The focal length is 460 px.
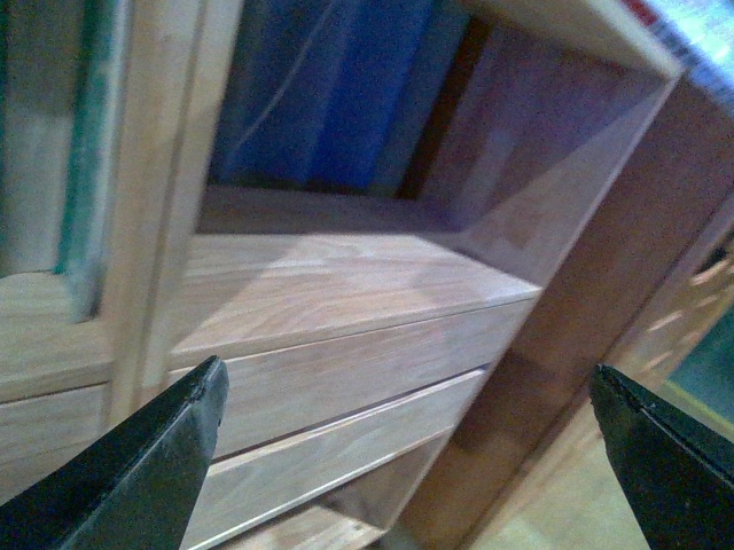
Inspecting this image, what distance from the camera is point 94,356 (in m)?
0.288

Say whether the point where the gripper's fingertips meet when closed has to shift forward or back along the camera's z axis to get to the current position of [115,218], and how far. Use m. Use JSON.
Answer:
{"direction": "forward", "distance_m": 0.151}

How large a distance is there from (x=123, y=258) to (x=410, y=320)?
30.5cm

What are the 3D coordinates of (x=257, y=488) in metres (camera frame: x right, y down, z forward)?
(-0.123, 0.234, 0.513)

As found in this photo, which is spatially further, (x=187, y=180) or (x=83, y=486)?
(x=187, y=180)

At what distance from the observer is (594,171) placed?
1.967 ft

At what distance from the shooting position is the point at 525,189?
660mm

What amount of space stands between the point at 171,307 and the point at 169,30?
0.570 feet

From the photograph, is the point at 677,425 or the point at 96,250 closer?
the point at 677,425

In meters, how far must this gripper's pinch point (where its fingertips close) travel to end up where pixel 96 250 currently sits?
0.240

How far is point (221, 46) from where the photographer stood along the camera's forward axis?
0.230 meters

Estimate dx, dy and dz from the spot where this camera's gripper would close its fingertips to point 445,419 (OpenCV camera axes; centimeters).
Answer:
(11.9, 20.5, 64.3)

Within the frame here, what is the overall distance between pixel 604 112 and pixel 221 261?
1.652ft

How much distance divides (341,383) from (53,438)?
26.0 cm

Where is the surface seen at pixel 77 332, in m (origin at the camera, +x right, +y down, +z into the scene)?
(-0.190, 0.034, 0.299)

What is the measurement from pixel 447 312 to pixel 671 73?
14.55 inches

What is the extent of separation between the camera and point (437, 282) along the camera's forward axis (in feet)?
1.947

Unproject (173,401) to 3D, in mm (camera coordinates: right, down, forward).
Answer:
(-35, 22, 82)

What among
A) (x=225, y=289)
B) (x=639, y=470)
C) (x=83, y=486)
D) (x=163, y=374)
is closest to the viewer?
(x=83, y=486)

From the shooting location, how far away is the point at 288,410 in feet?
1.512

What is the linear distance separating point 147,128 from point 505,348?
2.049 ft

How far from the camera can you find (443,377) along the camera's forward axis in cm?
64.0

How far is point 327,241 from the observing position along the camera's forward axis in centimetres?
59.0

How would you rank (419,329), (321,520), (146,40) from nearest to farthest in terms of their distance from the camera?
(146,40) → (419,329) → (321,520)

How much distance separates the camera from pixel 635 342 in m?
0.704

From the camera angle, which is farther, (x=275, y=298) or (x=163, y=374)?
(x=275, y=298)

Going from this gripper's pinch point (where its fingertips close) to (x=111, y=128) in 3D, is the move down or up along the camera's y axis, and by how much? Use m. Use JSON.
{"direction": "up", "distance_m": 0.102}
